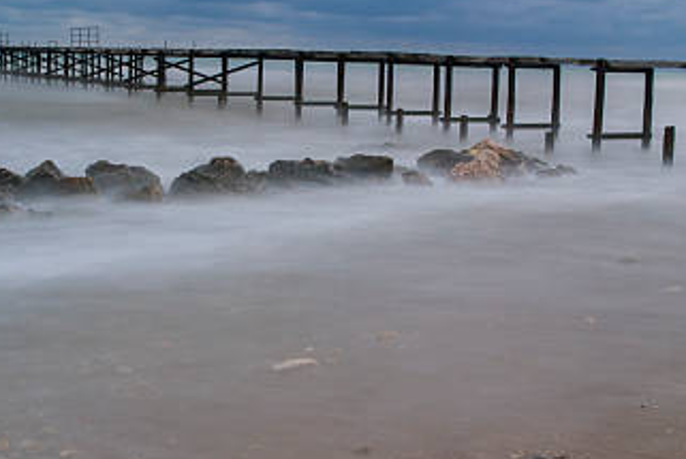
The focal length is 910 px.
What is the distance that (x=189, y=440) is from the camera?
3.34 m

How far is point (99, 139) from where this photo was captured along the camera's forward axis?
63.9ft

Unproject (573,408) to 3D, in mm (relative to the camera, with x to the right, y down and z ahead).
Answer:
(929, 725, 3722)

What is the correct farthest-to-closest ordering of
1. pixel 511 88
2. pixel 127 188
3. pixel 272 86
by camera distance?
pixel 272 86 → pixel 511 88 → pixel 127 188

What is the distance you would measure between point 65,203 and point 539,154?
12.0 m

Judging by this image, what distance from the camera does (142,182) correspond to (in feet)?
35.8

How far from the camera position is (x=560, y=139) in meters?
25.0

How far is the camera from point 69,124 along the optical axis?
2236 centimetres

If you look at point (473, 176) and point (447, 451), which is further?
point (473, 176)

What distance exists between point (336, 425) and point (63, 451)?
3.34ft

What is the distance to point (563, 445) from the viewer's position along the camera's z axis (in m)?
3.31

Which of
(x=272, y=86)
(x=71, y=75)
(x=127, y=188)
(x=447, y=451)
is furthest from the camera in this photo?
(x=272, y=86)

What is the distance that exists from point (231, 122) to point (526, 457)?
22.2 meters

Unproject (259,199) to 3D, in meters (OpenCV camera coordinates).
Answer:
(-1.02, -0.36, 11.06)

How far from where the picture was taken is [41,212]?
9320mm

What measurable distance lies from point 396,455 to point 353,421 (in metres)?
0.37

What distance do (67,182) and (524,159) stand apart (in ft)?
23.0

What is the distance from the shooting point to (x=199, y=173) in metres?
11.1

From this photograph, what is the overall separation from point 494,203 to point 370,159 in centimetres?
253

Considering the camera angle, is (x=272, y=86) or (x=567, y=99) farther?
(x=272, y=86)

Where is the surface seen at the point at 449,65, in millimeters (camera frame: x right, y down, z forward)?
(2388, -3699, 20680)

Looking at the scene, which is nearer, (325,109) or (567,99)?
(325,109)

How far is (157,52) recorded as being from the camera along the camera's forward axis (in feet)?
112
